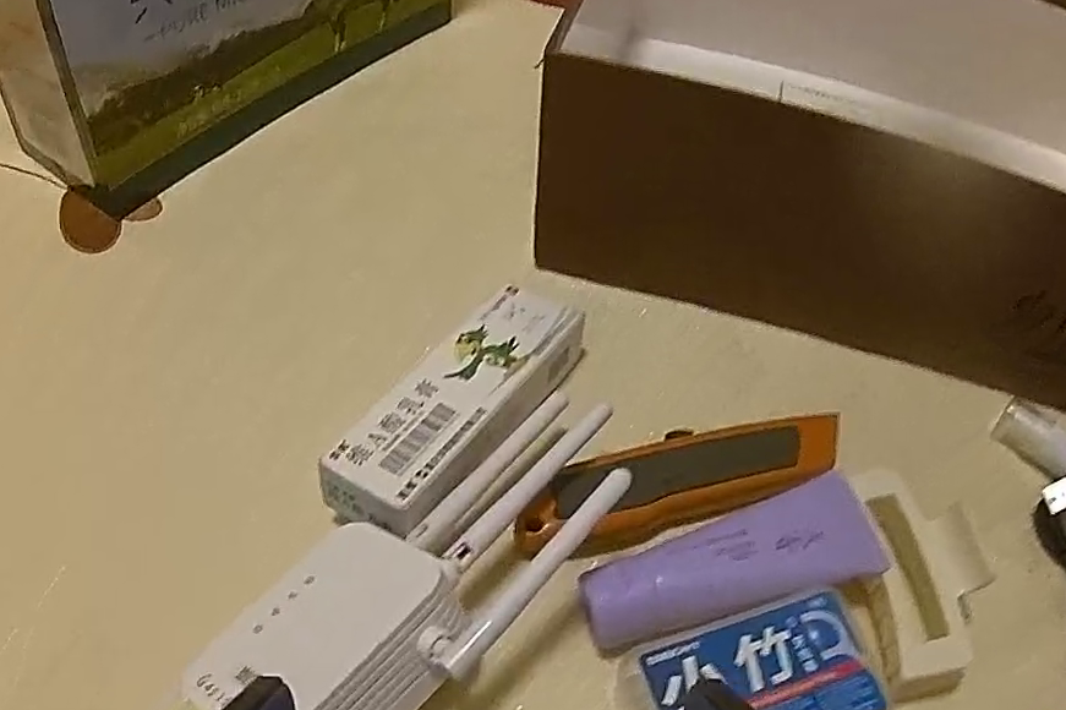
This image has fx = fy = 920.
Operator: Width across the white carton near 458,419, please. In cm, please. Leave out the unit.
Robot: 4.5
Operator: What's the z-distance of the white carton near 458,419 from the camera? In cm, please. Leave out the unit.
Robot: 33.3
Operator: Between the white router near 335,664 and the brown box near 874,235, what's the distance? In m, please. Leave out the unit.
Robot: 0.268
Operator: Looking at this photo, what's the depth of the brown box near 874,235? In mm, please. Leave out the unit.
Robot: 344
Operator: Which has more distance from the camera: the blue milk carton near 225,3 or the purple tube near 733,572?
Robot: blue milk carton
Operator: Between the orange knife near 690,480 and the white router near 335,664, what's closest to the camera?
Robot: white router
